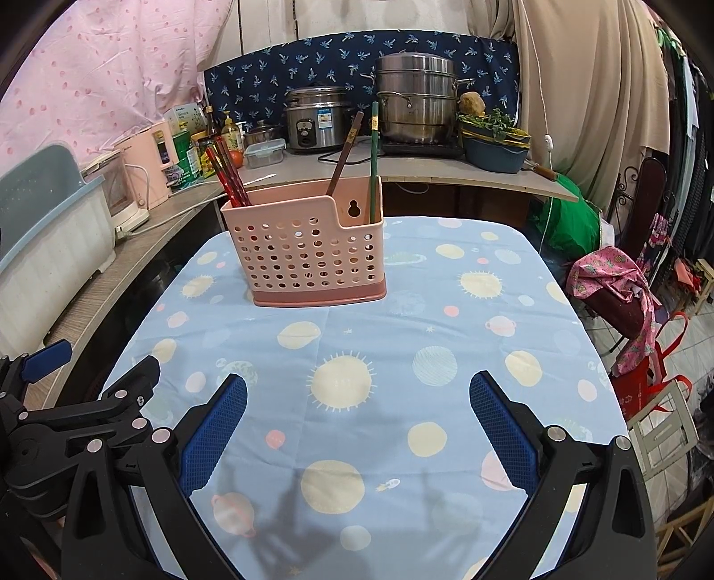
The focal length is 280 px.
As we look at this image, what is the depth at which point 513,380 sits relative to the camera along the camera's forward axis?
0.817 feet

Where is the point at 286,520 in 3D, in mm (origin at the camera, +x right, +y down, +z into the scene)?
(-60, 183, 169)

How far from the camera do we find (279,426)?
9.38 inches

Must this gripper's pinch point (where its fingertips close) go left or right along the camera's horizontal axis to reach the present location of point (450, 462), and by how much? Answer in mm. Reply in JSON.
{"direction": "right", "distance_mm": 78}

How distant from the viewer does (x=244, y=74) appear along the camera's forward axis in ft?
2.841

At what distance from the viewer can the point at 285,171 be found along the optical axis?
2.465 feet

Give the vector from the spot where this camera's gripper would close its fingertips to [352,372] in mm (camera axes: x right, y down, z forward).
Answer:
(-7, 38, 150)

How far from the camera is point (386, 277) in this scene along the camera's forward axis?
0.390 metres

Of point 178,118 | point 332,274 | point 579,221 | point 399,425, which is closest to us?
point 399,425

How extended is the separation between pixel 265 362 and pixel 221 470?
0.134 m

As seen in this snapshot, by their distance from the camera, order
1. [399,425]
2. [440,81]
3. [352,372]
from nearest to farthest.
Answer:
1. [399,425]
2. [352,372]
3. [440,81]

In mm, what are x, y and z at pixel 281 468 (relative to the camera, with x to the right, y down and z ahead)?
(-69, 150, 206)

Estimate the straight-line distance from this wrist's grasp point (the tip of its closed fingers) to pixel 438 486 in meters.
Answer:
0.146

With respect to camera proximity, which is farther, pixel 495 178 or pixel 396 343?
pixel 495 178

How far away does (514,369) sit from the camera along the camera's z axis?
25.8 cm

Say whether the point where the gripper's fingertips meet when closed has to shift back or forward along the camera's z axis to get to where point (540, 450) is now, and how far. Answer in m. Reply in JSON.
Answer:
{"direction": "back", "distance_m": 0.069}

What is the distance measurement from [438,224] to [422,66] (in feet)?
1.850

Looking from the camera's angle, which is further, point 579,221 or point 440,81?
point 579,221

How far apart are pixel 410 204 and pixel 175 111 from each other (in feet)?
3.500

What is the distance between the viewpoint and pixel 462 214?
839mm

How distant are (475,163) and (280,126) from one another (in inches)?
32.33

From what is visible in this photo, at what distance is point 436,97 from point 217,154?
0.718m

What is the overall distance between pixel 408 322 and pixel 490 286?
0.142 meters

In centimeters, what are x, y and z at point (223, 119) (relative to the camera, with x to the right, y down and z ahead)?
(-65.9, -88.1, 101.8)

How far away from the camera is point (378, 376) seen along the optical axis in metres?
0.273

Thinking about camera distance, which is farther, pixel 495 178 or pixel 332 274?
pixel 495 178

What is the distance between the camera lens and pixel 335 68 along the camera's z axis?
0.864 metres
